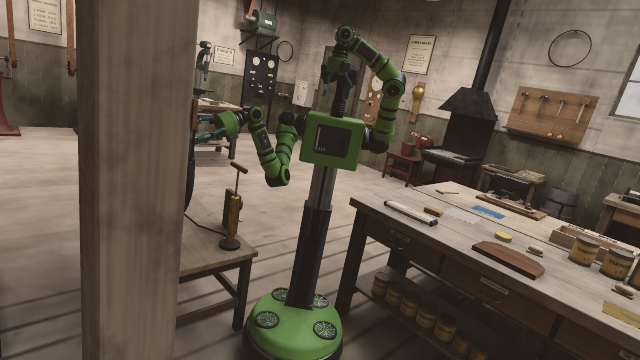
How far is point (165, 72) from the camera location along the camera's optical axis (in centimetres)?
90.3

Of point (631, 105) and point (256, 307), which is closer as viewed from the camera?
point (256, 307)

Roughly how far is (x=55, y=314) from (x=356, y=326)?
180.7cm

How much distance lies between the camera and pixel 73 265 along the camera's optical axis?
7.784 ft

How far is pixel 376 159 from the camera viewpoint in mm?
6816

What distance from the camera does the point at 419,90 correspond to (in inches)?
232.68

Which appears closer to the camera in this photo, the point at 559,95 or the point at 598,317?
the point at 598,317

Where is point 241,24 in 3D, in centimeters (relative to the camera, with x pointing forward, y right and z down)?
(709.6, -163.7, -324.2)

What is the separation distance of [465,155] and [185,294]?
4.669 metres

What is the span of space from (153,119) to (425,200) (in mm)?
1938

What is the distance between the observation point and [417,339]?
7.531ft

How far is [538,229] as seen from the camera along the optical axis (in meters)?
2.252

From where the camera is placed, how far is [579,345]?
139.3 cm

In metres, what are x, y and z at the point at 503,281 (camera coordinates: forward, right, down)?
(1.549, 0.835, 0.462)

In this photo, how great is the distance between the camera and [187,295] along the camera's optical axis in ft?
7.525

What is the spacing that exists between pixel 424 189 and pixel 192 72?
2.145 meters

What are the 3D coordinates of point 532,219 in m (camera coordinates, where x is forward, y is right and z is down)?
(2.446, 1.527, 0.284)

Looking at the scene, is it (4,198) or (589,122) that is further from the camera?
(589,122)

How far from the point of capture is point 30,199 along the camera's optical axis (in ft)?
10.324

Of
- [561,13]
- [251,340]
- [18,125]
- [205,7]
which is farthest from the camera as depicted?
[205,7]

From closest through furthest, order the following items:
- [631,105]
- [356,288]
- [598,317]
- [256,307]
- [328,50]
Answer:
[598,317]
[256,307]
[356,288]
[631,105]
[328,50]

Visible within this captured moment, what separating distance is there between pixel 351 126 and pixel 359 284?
1318 mm

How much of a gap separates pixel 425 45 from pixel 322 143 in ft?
17.004
